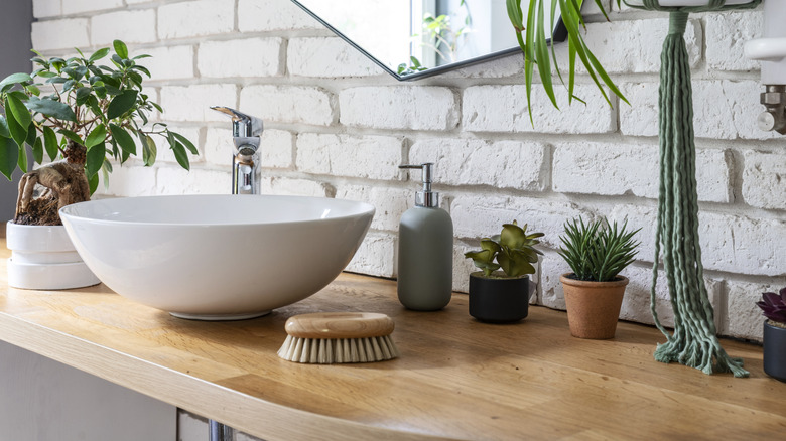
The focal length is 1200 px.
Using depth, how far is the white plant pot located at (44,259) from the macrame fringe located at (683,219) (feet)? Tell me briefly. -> Just about 2.9 ft.
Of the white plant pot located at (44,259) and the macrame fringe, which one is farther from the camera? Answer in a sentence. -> I'd go with the white plant pot.
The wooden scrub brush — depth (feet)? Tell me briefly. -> Roughly 4.3 ft from the viewpoint.
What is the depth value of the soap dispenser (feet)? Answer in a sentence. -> It's roughly 5.1 ft from the lens.
